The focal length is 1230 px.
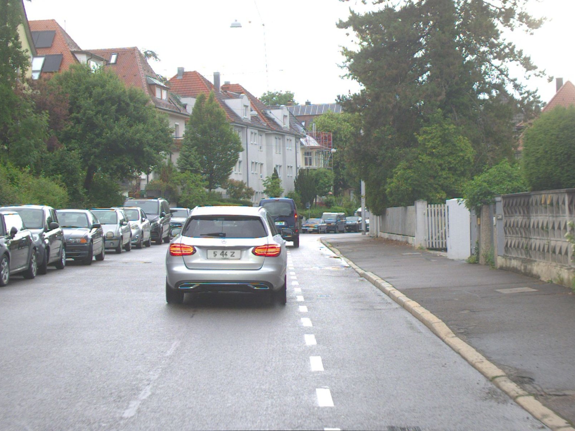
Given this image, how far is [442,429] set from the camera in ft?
27.5

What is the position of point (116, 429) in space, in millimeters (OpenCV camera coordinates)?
(-1157, 1441, 8357)

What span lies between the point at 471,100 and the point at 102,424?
1500 inches

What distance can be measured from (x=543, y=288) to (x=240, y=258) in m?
4.94

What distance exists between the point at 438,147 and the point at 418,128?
235 inches

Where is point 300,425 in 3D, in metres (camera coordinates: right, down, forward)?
(0.09, 1.46, 8.61)

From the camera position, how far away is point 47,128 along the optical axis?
52.7 meters

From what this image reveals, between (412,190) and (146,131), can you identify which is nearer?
(412,190)

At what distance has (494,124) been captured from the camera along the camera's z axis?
1923 inches

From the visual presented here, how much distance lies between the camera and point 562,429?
27.2 ft

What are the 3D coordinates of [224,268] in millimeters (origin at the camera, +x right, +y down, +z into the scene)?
(-871, 727, 16876)

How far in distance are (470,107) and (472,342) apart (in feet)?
109

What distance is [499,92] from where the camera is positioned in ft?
148

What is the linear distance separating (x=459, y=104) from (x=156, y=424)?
3838 centimetres

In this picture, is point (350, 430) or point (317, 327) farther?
point (317, 327)

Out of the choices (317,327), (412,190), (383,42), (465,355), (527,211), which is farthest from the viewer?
(383,42)

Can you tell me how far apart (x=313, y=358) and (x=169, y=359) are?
4.69ft

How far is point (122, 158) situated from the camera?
63.7 metres

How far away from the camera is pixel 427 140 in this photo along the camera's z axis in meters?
49.0

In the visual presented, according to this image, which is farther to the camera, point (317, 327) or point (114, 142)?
point (114, 142)

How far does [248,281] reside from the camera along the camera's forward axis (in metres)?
16.8

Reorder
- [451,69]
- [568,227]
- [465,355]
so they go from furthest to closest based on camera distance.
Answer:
[451,69] → [568,227] → [465,355]

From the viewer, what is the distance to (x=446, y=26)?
49.7 metres
